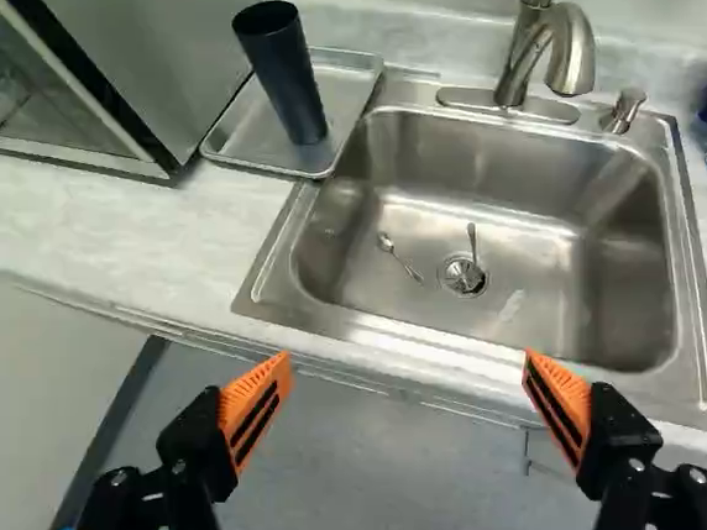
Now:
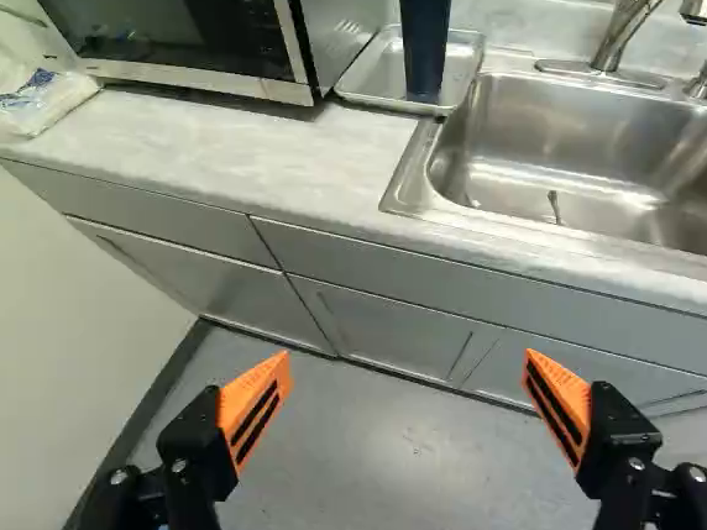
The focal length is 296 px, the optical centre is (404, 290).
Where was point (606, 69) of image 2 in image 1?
[510, 104]
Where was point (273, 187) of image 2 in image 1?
[128, 282]
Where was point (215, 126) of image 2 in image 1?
[79, 200]
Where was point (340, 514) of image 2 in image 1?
[294, 517]
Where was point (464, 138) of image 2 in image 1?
[368, 176]
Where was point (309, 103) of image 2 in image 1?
[165, 176]
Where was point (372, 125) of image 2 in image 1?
[243, 191]
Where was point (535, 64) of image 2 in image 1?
[437, 96]
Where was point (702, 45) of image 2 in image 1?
[624, 66]
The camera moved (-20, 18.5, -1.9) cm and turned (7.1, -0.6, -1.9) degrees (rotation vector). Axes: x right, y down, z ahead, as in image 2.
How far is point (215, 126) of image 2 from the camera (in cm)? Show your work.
Match in image 1: (79, 200)
Lens distortion: too large to triangulate
Estimated depth: about 52.3 cm
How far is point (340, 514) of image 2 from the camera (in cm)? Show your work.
Match in image 1: (294, 517)
Lens distortion: small
With the camera's turn undone = (294, 517) rotated by (-7.1, 0.6, 1.9) degrees = (276, 576)
Disparity in x = 276 - 340 = -64 px
Pixels from centre = 276 - 404 = -128 px
Depth = (focal length * move right - pixels from centre * move ahead) / disparity = (296 * (-20) - (-128) * (-1.9)) / (-64) = (-5920 - 243.2) / (-64) = -6163.2 / (-64) = 96.3 cm
